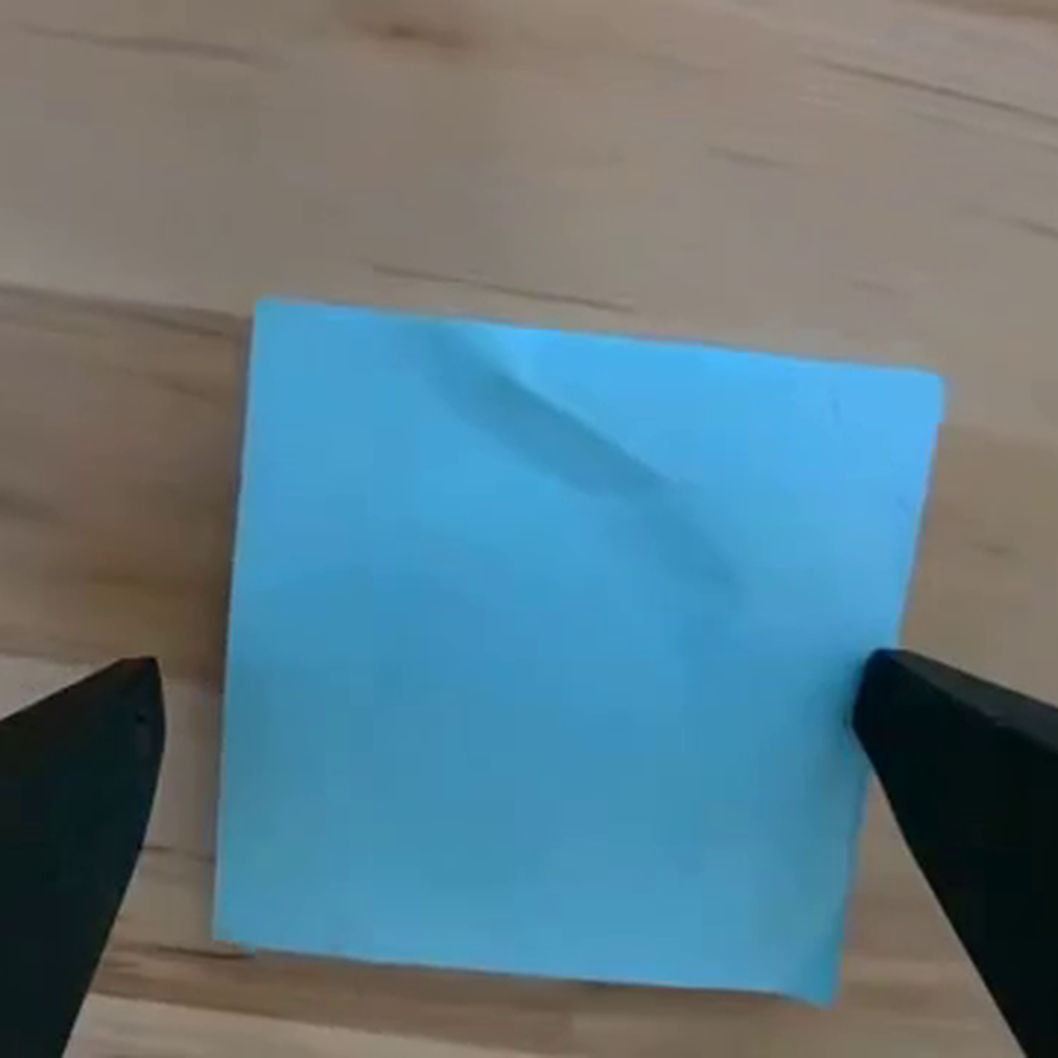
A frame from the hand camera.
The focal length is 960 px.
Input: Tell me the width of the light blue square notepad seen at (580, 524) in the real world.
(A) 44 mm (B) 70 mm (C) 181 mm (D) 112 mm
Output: (B) 70 mm
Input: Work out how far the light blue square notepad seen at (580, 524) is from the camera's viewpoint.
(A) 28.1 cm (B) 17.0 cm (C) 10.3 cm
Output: (C) 10.3 cm
